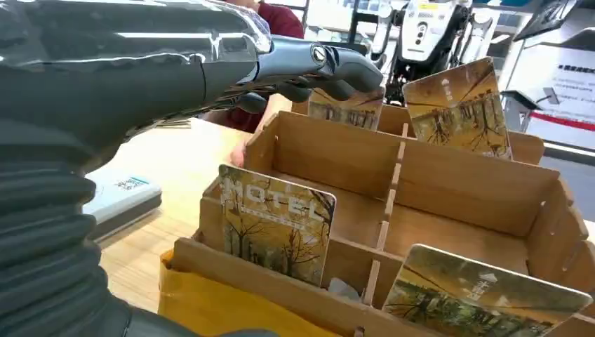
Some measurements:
Depth estimate for the surface at (302, 256), please. Answer in centimetres. No need to be exact. Tell me briefly.
15 centimetres from the camera.

Estimate depth: the surface at (539, 219). Answer in centimetres. No need to be exact. Answer in a sentence.
I'd estimate 21 centimetres.

If you measured straight from the surface at (458, 145) to the surface at (206, 265) with a ruler, what would you get (centimetres)? No need to be exact. Tell me briefly.
Straight line: 18 centimetres.

